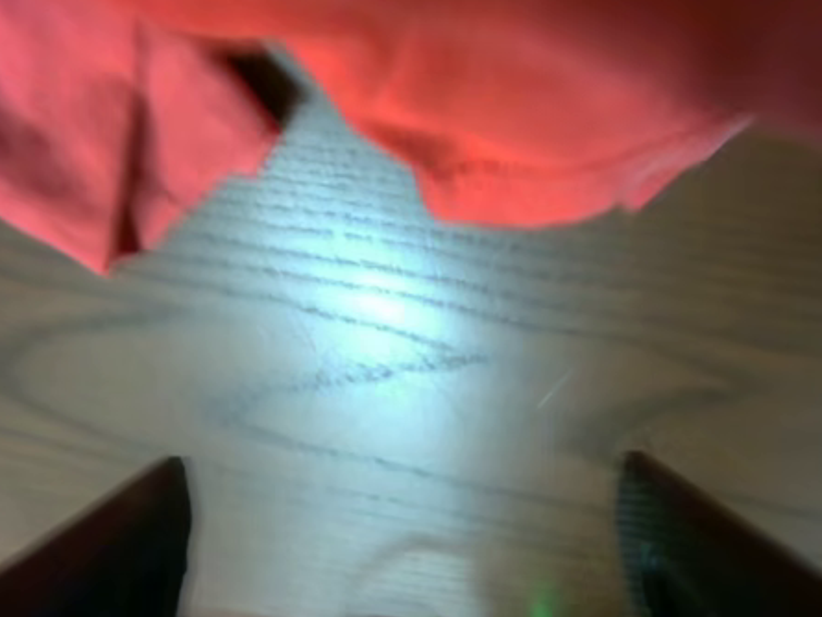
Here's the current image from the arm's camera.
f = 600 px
Left of the end effector or right of it, where's the red cloth at (549, 74)? Tell me briefly.
Should be right.
how far is the red cloth at (549, 74) in front of gripper along the direction its pointing
(in inches) No need to be exact. Tell me briefly.
Approx. 3 inches.
